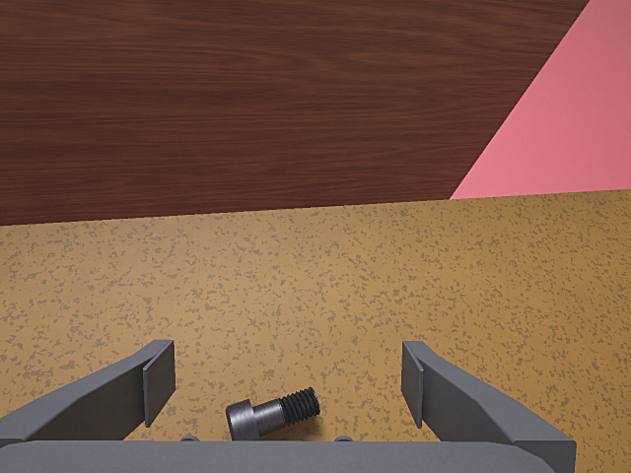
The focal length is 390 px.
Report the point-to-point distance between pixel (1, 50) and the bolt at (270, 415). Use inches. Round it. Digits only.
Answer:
23
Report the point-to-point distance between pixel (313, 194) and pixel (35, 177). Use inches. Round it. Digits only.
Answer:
21
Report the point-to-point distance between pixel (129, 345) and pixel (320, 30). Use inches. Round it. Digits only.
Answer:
20
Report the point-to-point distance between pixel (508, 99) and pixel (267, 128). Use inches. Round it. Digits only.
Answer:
19
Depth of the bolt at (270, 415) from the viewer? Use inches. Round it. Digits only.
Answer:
10
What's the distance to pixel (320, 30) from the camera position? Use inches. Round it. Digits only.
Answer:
23
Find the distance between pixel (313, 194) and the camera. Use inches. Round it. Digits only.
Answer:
36
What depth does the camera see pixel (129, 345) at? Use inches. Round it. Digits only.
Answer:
11
